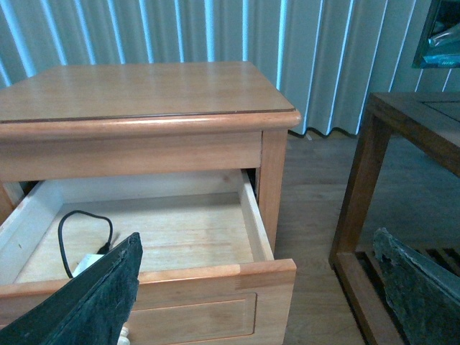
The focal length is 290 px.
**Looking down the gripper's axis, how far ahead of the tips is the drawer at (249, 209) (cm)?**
I'd say 27.0 cm.

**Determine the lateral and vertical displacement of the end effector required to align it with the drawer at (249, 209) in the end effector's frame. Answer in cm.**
Move 1.9 cm right and 18.8 cm down.

